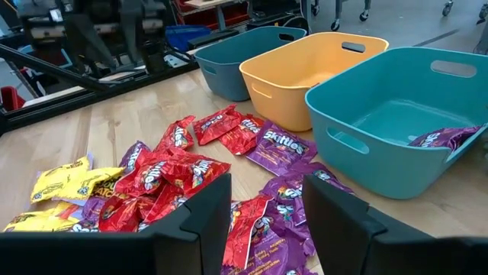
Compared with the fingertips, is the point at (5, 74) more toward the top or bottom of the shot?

top

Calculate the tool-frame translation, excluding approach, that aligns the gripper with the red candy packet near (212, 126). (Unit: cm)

left: 6 cm, down: 6 cm

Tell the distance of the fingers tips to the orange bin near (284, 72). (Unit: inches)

14 in

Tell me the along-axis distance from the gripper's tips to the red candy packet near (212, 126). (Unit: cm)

27 cm

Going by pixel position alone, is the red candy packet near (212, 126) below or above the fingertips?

above

